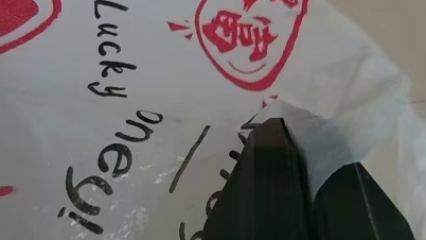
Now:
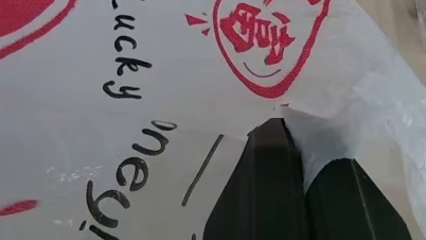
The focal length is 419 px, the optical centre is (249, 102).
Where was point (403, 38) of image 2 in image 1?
out of view
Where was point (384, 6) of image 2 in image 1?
out of view
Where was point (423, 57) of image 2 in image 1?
out of view
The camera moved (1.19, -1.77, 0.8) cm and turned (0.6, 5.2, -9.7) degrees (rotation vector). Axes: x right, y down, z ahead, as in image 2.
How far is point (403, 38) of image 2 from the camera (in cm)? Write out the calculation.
Same point in image 1: out of view, so can't triangulate
Estimated depth ≈ 39.7 cm
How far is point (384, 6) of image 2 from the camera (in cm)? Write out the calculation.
Same point in image 1: out of view, so can't triangulate
Estimated depth ≈ 41.1 cm
